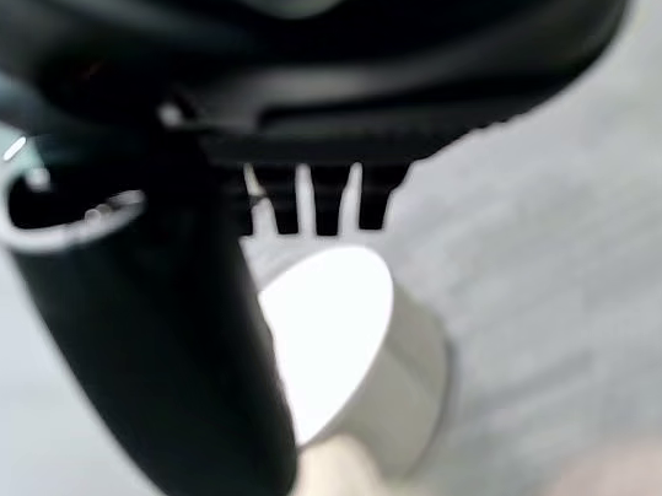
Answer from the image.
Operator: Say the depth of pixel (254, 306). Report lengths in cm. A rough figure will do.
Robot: 9 cm or so.
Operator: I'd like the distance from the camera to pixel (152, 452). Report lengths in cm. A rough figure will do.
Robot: Pixel (152, 452) sits about 9 cm away.
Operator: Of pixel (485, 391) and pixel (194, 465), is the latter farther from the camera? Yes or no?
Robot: no
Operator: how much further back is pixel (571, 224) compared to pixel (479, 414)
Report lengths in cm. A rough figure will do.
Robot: Pixel (571, 224) sits 15 cm further back.
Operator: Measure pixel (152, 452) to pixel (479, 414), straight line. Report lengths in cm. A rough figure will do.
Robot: My estimate is 82 cm.
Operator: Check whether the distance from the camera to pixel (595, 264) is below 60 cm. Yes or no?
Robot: no
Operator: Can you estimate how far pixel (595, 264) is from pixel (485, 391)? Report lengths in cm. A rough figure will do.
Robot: Estimated: 37 cm.
